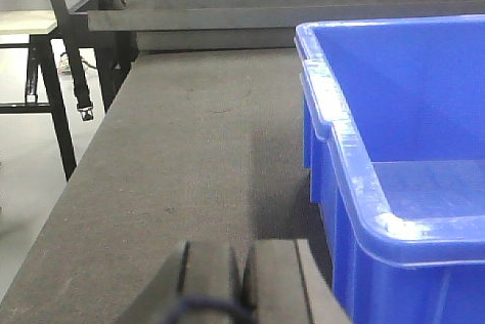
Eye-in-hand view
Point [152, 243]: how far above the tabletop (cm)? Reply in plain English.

Point [152, 243] is 0.0 cm above the tabletop.

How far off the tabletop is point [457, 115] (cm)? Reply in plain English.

Relative to the tabletop, the height of point [457, 115] is 5.9 cm.

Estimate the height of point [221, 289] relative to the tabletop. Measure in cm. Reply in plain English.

Relative to the tabletop, the height of point [221, 289] is 26.3 cm.

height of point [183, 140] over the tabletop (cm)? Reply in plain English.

Measured up from the tabletop, point [183, 140] is at 0.0 cm.

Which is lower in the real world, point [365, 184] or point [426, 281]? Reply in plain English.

Of point [365, 184] and point [426, 281], point [426, 281] is lower.

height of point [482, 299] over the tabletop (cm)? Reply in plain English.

Measured up from the tabletop, point [482, 299] is at 12.7 cm.

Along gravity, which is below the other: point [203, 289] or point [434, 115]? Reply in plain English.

The one that's lower is point [434, 115].

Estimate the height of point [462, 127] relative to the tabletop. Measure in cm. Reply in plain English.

Measured up from the tabletop, point [462, 127] is at 4.3 cm.

